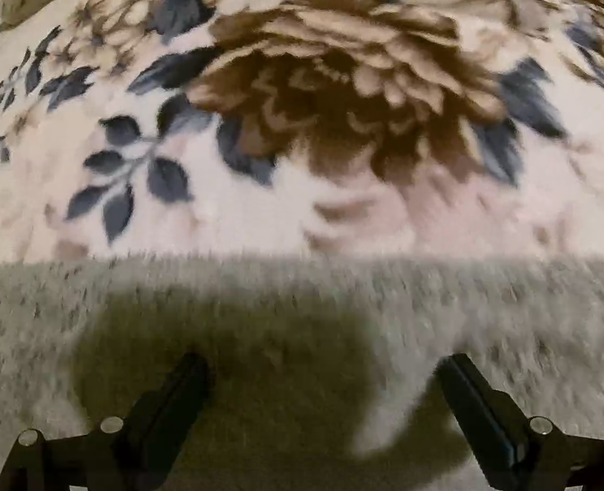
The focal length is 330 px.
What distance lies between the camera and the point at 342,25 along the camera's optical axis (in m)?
0.142

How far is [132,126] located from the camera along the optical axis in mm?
144

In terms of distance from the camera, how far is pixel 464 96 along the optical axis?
0.133 metres

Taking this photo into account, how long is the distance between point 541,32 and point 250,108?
0.189 m

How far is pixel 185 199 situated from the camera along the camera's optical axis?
5.37 inches

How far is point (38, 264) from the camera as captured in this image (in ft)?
0.447

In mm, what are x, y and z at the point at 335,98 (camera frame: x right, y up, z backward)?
(14, 66, -138)

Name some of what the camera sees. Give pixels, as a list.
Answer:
- pants (321,308)

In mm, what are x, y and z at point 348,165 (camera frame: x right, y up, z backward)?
(19, 33, -134)

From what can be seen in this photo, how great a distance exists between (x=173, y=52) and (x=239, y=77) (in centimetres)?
4.6

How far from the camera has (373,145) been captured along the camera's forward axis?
0.134 metres

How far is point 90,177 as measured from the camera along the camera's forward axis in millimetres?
141

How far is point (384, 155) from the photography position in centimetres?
13.3

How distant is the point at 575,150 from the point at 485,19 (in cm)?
9.2

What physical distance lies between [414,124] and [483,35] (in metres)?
0.083
